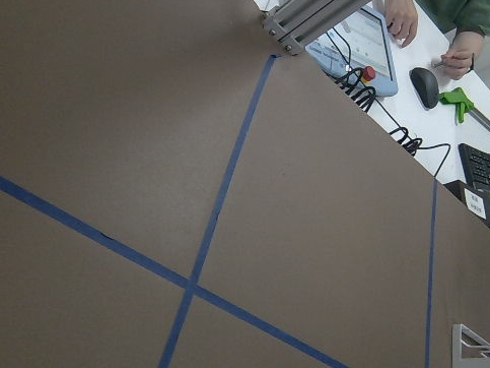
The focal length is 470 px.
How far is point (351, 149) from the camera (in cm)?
71.4
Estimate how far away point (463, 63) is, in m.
1.260
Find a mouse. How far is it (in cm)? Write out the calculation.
Location: (425, 82)
Edges: (418, 67), (436, 104)
Span in the image = sqrt((436 - 418)^2 + (104 - 67)^2) = 41 px
Physical span ≈ 10.1 cm
Depth = focal length * physical span / span in the image = 470 * 10.1 / 41 = 115.8 cm
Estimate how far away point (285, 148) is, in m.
0.614
